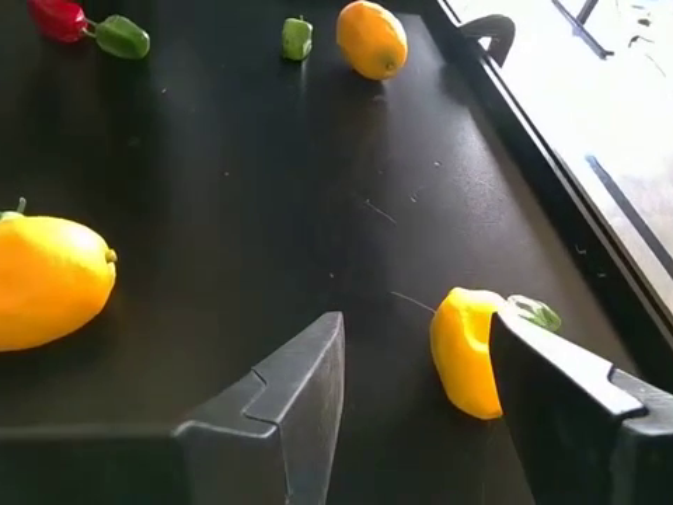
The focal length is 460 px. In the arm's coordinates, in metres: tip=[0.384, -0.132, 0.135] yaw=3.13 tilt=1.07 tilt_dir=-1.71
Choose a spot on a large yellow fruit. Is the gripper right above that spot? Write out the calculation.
Large yellow fruit: pixel (20, 272)
Going straight down, the gripper lands at: (335, 480)
Error right in the image ≈ -0.144 m
Error up in the image ≈ 0.056 m
Image right, in the arm's axes = (cos(yaw), sin(yaw)) = (cos(3.13), sin(3.13)) = (-1.000, 0.012)
Image up, in the arm's axes = (-sin(yaw), cos(yaw)) = (-0.012, -1.000)
Move = error right × image right + error up × image up = -0.144 × (-1.000, 0.012) + 0.056 × (-0.012, -1.000) = (0.143, -0.058) m
Target = tip + move = (0.384, -0.132) + (0.143, -0.058) = (0.527, -0.190) m
Length of the move = √(0.143² + (-0.058)²) = 0.154 m
Lined up (within 0.02 m)? 0.154 ≥ 0.02, so no
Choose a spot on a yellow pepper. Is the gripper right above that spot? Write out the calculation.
Yellow pepper: pixel (460, 324)
Going straight down, the gripper lands at: (335, 480)
Error right in the image ≈ 0.053 m
Error up in the image ≈ 0.067 m
Image right, in the arm's axes = (cos(yaw), sin(yaw)) = (cos(3.13), sin(3.13)) = (-1.000, 0.012)
Image up, in the arm's axes = (-sin(yaw), cos(yaw)) = (-0.012, -1.000)
Move = error right × image right + error up × image up = 0.053 × (-1.000, 0.012) + 0.067 × (-0.012, -1.000) = (-0.054, -0.066) m
Target = tip + move = (0.384, -0.132) + (-0.054, -0.066) = (0.330, -0.198) m
Length of the move = √((-0.054)² + (-0.066)²) = 0.085 m
Lined up (within 0.02 m)? 0.085 ≥ 0.02, so no
